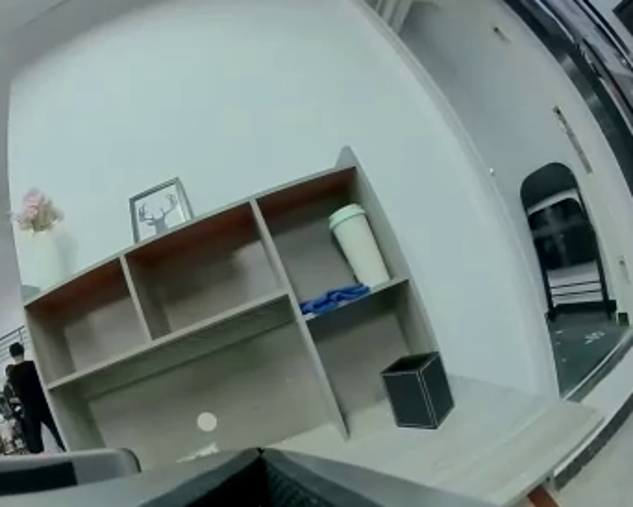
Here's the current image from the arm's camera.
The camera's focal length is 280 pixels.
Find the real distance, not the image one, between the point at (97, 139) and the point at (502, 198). Approximately 127.8 centimeters
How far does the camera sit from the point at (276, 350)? Approximately 63.7 centimeters
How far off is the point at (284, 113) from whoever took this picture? Approximately 81.0 centimeters
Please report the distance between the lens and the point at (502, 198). Approximately 86.1 centimeters
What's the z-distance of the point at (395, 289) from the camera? Approximately 66.9 centimeters
